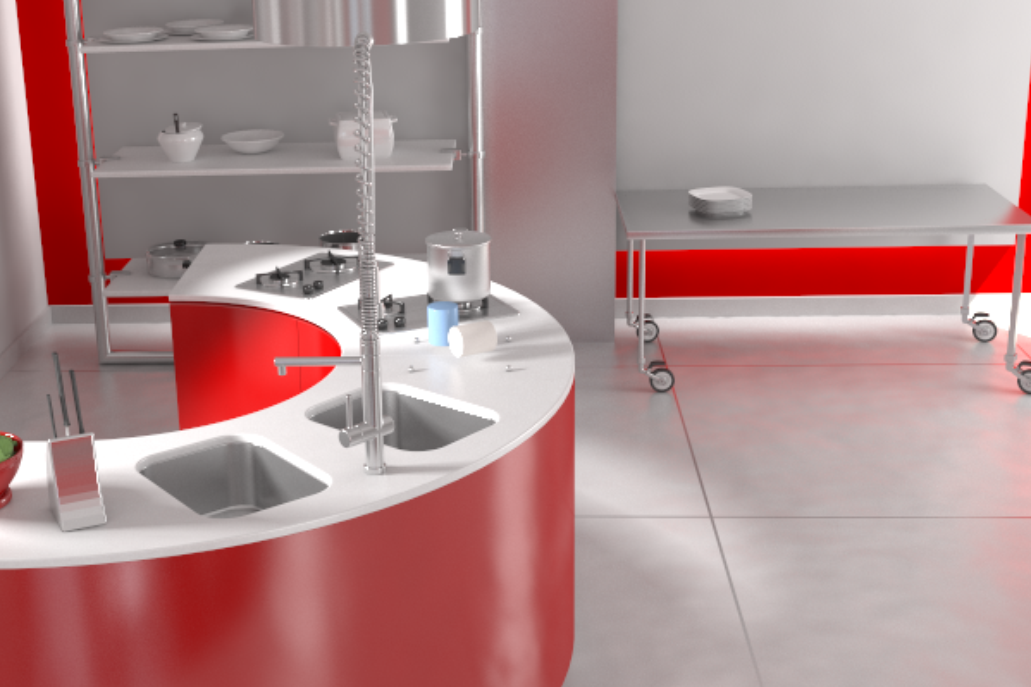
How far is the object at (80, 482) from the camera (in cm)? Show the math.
Endpoints: (68, 435), (82, 528)
Actual size ≈ 19.1 cm
Size in the image = sqrt((82 - 68)^2 + (528 - 435)^2) = 94 px
Focal length ≈ 1530 px
Depth = focal length * actual size / size in the image = 1530 * 19.1 / 94 = 310.9 cm
